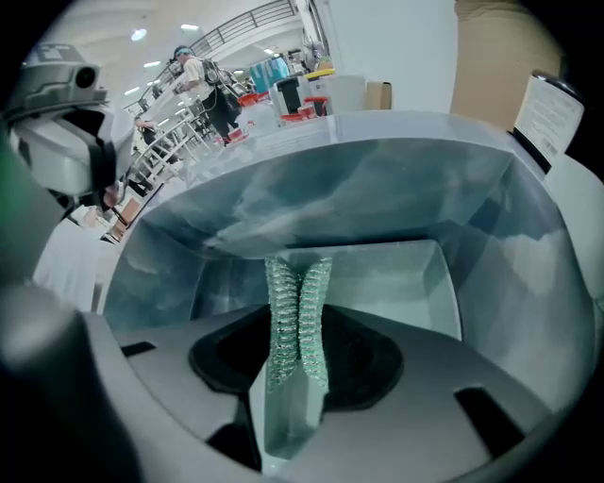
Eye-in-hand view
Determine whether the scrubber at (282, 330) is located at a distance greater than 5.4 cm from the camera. yes
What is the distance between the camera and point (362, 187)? approx. 7.6 cm
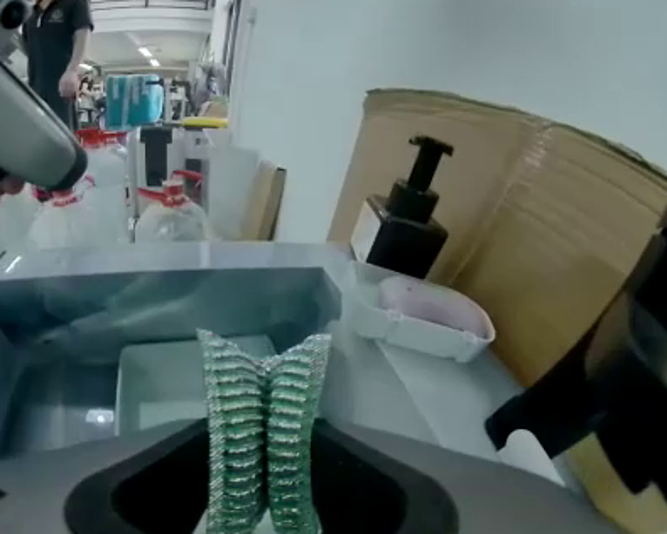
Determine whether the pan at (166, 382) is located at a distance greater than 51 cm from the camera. no
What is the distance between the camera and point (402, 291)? approx. 20.2 cm
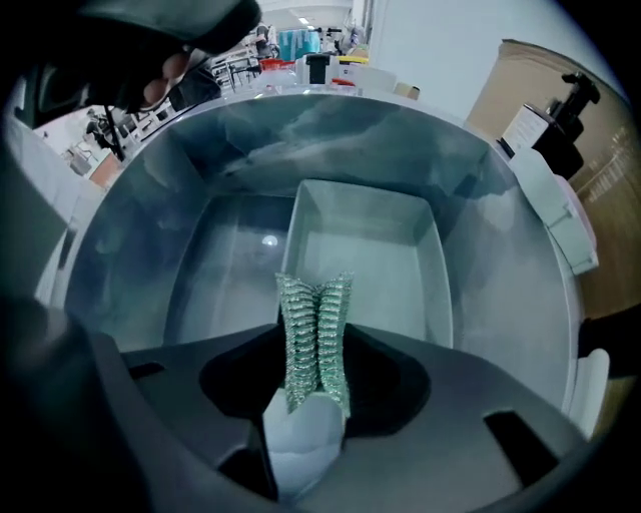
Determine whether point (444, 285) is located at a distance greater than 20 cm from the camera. no
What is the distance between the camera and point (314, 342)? approx. 8.9 cm
